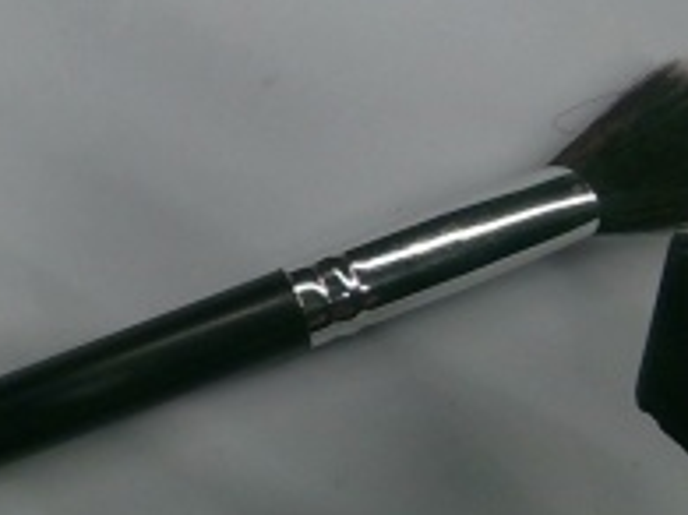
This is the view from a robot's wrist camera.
How far off is the black makeup brush at column 164, row 350 from the point at column 305, row 460, in cm?
Answer: 3 centimeters
Between the point at column 650, row 453 and the point at column 686, row 506, what's the distance, in cm?
Answer: 1 centimeter
At what distance from the camera does the black makeup brush at column 164, row 350 appear, in cm?
Answer: 10 centimeters
How far away from the viewer does the point at column 650, row 453 sit, in cm?
Answer: 13 centimeters
the point at column 612, row 12 further than 8.6 centimeters from cam
Answer: Yes
How far does the camera sit from the point at column 157, row 294, in cm?
Answer: 12 centimeters
